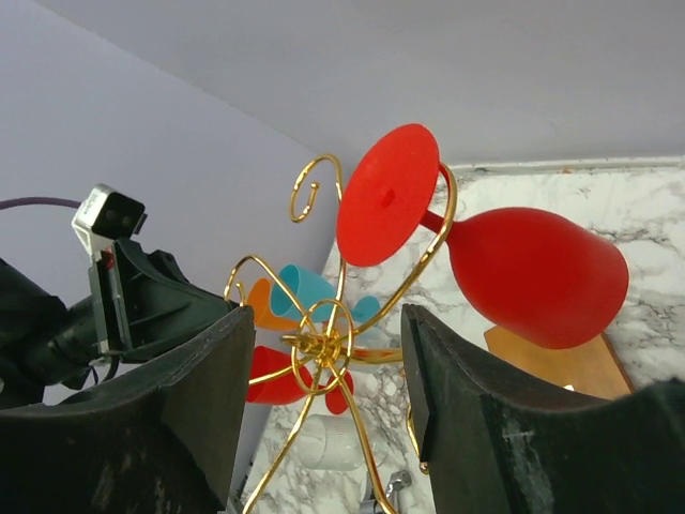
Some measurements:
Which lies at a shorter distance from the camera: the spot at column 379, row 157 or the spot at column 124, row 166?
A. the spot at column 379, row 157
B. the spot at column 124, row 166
A. the spot at column 379, row 157
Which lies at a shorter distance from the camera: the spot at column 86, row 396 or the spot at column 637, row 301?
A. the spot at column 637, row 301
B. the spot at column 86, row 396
B. the spot at column 86, row 396
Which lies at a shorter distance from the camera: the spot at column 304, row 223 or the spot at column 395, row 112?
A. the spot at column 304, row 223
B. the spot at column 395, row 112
B. the spot at column 395, row 112
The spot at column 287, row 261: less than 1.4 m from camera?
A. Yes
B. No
A. Yes
